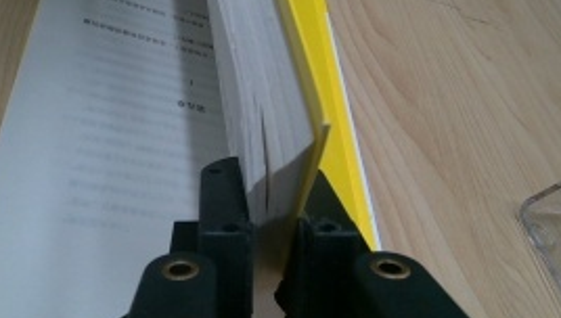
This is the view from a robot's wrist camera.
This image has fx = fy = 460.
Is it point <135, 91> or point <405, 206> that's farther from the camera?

point <405, 206>

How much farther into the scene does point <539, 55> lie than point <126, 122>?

22.8 centimeters

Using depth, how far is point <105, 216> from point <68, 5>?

10.4 centimeters

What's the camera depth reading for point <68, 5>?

19.3 centimeters

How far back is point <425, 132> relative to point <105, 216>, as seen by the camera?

11.6 centimeters

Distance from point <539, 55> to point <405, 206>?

25.8 centimeters

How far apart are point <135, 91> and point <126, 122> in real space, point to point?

1.7 centimeters

